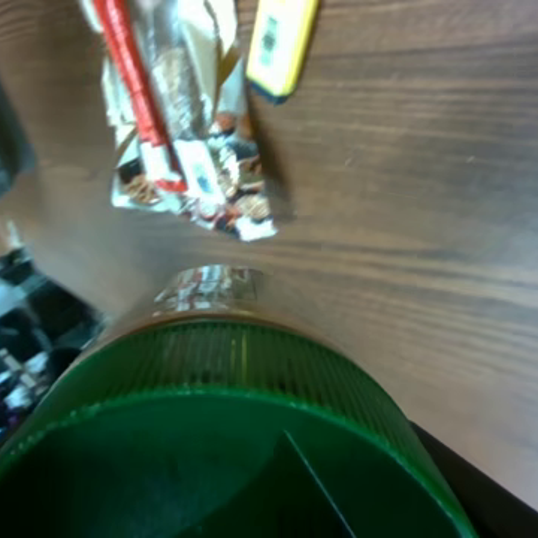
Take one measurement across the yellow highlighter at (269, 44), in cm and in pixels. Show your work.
Physical size ≈ 2.5 cm
Endpoints: (251, 40), (304, 53)
Size in the image = √((304 - 251)² + (53 - 40)²) = 55 px
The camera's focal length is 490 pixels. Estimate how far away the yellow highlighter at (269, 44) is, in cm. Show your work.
Depth = focal length · physical size / size in the image = 490 · 2.5 / 55 = 22.3 cm
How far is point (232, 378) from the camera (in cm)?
7.1
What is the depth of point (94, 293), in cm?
70.5
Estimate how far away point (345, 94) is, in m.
0.219
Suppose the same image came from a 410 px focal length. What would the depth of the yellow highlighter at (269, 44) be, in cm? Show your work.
Depth = focal length · physical size / size in the image = 410 · 2.5 / 55 = 18.6 cm
